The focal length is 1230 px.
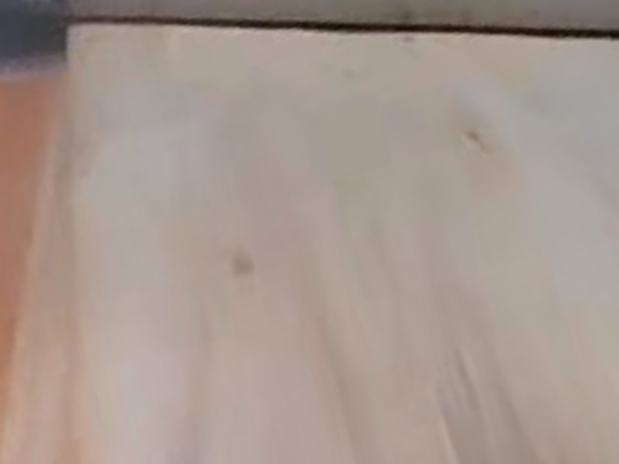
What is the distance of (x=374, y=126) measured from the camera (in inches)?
41.30

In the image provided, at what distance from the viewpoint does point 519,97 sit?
112.2 cm

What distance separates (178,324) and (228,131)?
303 millimetres

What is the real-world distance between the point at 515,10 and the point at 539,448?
0.716m

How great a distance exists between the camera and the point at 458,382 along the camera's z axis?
2.399 feet

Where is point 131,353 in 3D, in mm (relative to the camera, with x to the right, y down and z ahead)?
(-106, 72, 738)

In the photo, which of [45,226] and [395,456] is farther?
[45,226]

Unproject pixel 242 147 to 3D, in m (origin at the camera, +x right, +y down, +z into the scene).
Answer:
(-0.055, -0.070, 1.006)

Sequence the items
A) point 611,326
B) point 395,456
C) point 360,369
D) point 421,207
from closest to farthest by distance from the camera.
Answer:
point 395,456, point 360,369, point 611,326, point 421,207

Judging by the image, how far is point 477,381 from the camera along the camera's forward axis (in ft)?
2.423

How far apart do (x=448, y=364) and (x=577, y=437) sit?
0.090 m

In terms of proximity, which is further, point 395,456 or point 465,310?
point 465,310

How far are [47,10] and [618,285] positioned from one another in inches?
26.75

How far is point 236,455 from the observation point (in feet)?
2.138

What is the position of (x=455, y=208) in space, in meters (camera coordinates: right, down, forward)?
(0.111, -0.018, 0.934)

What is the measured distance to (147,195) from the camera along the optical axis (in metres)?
0.923

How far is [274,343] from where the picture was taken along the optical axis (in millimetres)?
738

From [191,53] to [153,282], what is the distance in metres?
0.434

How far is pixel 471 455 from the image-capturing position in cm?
67.1

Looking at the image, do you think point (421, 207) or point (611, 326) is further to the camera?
point (421, 207)

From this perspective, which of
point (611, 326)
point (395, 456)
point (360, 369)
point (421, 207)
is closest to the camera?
point (395, 456)

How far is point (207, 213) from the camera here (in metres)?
0.908

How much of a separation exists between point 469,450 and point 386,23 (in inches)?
28.90
